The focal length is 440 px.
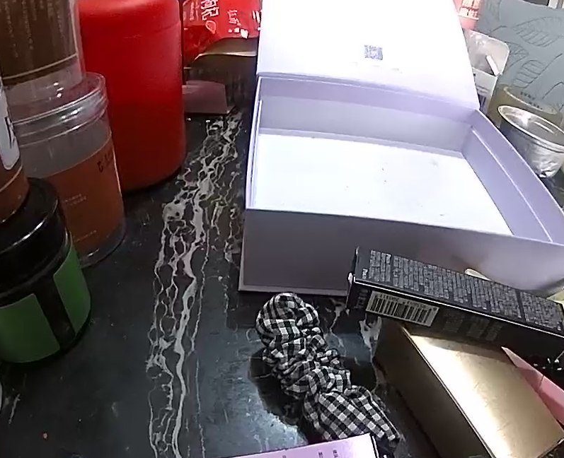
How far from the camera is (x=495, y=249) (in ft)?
0.772

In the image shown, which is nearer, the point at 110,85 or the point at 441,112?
the point at 110,85

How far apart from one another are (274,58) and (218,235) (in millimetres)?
202

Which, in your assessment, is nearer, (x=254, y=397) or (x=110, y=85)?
(x=254, y=397)

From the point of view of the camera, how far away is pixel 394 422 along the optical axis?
0.638ft

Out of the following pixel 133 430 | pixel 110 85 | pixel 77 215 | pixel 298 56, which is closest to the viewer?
pixel 133 430

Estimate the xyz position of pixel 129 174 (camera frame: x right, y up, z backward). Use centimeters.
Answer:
(-11.4, 4.5, -31.6)

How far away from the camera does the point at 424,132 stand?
42.3 cm

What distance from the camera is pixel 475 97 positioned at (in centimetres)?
40.8

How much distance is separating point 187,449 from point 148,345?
6.4cm

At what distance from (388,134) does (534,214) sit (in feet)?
0.569

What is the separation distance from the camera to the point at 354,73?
0.400 metres

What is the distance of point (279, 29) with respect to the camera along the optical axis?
16.15 inches

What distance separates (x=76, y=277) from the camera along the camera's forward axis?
20.9 cm

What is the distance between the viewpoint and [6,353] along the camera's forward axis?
18.8cm

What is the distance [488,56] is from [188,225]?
0.459m

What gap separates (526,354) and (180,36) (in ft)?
1.020

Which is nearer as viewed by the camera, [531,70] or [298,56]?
[298,56]

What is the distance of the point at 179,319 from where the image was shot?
0.235 m

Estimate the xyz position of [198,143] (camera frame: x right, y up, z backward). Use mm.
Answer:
(-77, 83, -402)

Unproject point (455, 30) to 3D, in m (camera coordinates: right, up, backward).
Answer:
(0.195, 0.240, -0.437)

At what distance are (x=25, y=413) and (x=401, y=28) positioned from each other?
1.556 feet

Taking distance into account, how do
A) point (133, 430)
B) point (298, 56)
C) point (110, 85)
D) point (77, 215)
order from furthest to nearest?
point (298, 56), point (110, 85), point (77, 215), point (133, 430)
